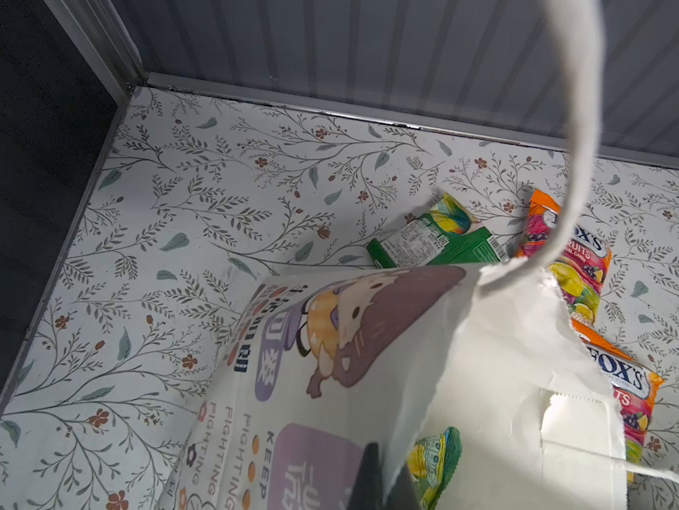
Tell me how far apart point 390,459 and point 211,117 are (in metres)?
0.511

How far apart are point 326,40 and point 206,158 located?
21.5 cm

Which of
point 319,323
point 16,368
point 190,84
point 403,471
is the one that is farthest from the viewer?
point 190,84

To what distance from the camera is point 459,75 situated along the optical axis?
0.474 meters

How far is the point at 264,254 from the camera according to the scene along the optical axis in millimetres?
428

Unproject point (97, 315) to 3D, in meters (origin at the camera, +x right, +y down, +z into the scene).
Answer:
(-0.256, 0.062, 0.398)

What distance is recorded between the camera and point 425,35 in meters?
0.434

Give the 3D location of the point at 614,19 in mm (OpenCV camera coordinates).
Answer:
(327, -261, 372)

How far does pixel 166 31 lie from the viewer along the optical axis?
0.494 meters

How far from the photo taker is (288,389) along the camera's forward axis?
0.482ft

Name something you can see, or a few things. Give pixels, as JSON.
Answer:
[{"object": "green-yellow packet", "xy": [437, 453]}]

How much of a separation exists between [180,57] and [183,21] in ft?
0.190

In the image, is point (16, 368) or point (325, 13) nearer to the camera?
point (16, 368)

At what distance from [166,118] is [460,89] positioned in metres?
0.414

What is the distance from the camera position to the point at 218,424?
0.619 feet

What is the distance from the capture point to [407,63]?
1.541ft

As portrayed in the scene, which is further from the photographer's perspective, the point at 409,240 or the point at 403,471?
the point at 409,240

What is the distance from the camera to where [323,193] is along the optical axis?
0.462 m
